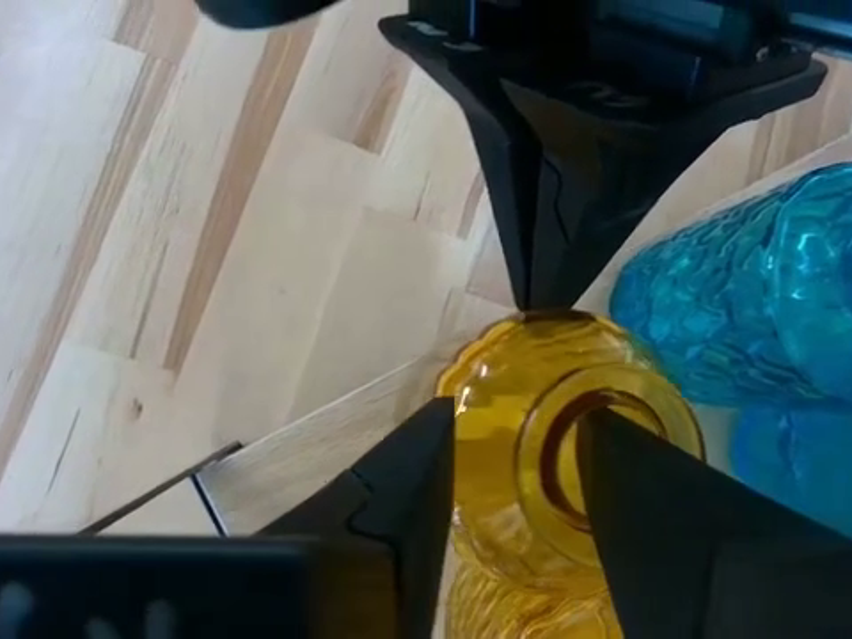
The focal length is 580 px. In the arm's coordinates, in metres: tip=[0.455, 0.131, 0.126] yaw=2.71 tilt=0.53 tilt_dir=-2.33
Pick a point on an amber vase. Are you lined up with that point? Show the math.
Amber vase: pixel (611, 382)
Spot straight below the gripper: (525, 424)
Error right in the picture ≈ 0.016 m
Error up in the picture ≈ 0.008 m
Picture right, in the arm's axes = (cos(yaw), sin(yaw)) = (cos(2.71), sin(2.71)) = (-0.908, 0.418)
Picture up, in the arm's axes = (-sin(yaw), cos(yaw)) = (-0.418, -0.908)
Move = error right × picture right + error up × picture up = 0.016 × (-0.908, 0.418) + 0.008 × (-0.418, -0.908) = (-0.018, -0.001) m
Goal = tip + move = (0.455, 0.131) + (-0.018, -0.001) = (0.437, 0.130) m
Length of the move = √((-0.018)² + (-0.001)²) = 0.018 m
Lined up (within 0.02 m)? 0.018 < 0.02, so yes
